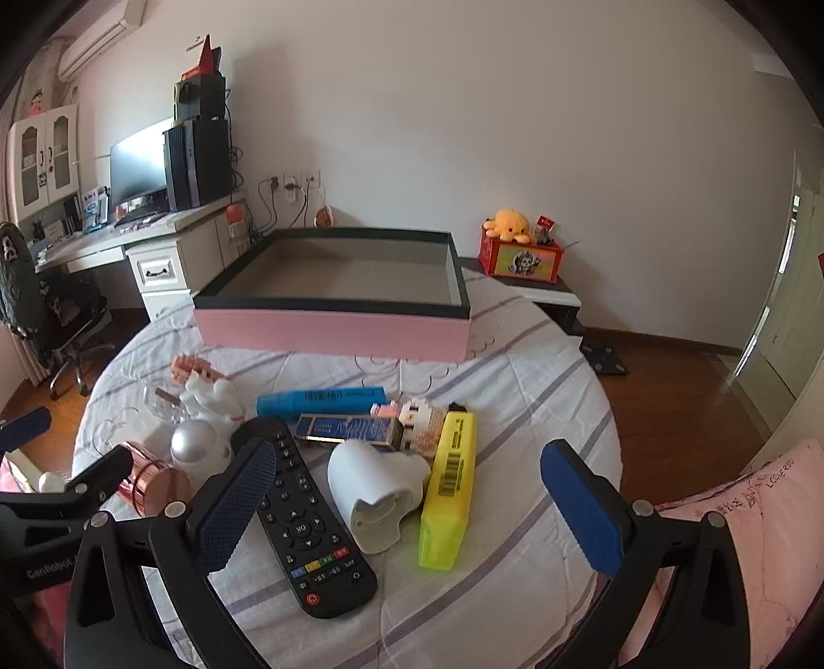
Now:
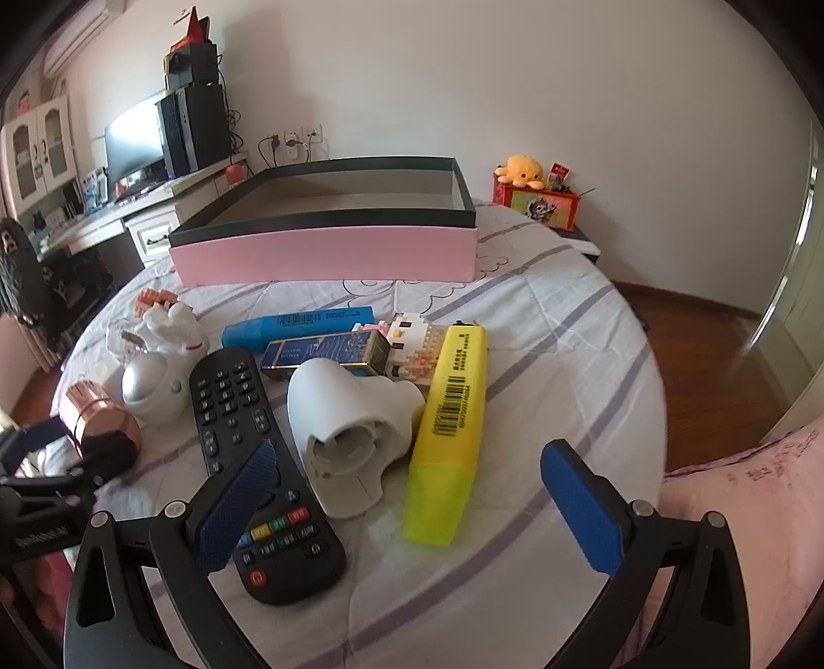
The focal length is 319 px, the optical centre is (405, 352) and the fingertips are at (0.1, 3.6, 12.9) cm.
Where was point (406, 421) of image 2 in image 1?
[419, 486]
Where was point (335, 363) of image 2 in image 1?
[365, 442]
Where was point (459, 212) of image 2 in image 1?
[456, 307]
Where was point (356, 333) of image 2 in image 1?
[378, 417]
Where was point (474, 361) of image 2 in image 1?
[467, 440]
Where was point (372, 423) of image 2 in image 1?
[399, 491]
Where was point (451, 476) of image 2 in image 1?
[451, 523]
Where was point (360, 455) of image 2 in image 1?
[385, 509]
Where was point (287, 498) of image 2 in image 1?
[332, 541]
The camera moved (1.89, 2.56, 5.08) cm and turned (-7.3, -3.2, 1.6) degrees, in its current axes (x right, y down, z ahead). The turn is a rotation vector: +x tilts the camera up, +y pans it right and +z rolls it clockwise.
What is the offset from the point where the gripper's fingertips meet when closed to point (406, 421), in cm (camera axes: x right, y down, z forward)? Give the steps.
In image 1: (419, 486)
Lens distortion: small
Corrected for the turn = (419, 486) rotated by (7.3, 3.2, -1.6) degrees = (439, 440)
Disparity in x = 439 - 406 = 33 px
Pixels from centre = 439 - 405 = 34 px
Depth = (focal length * move right - pixels from centre * move ahead) / disparity = (319 * 1.89 - 34 * 5.08) / 33 = (602.91 - 172.72) / 33 = 430.19 / 33 = 13.0 cm
Right of the camera = (x - centre x) * depth / focal length = (406 - 405) * 13.0 / 319 = 0.0 cm
Down from the camera = (y - centre y) * depth / focal length = (421 - 352) * 13.0 / 319 = 2.8 cm
Offset = (right, down, depth) - fingertips = (0.0, 2.8, 13.0) - (0.1, 3.6, 12.9) = (-0.1, -0.8, 0.1) cm
Between the fingers? yes
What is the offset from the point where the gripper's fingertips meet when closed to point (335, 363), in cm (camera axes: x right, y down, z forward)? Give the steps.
In image 1: (365, 442)
Lens distortion: small
Corrected for the turn = (365, 442) rotated by (7.3, 3.2, -1.6) degrees = (386, 400)
Disparity in x = 386 - 335 = 51 px
Pixels from centre = 386 - 405 = -19 px
Depth = (focal length * move right - pixels from centre * move ahead) / disparity = (319 * 1.89 - (-19) * 5.08) / 51 = (602.91 - (-96.52)) / 51 = 699.43 / 51 = 13.7 cm
Right of the camera = (x - centre x) * depth / focal length = (335 - 405) * 13.7 / 319 = -3.0 cm
Down from the camera = (y - centre y) * depth / focal length = (363 - 352) * 13.7 / 319 = 0.5 cm
Offset = (right, down, depth) - fingertips = (-3.0, 0.5, 13.7) - (0.1, 3.6, 12.9) = (-3.1, -3.1, 0.8) cm
Between the fingers? no
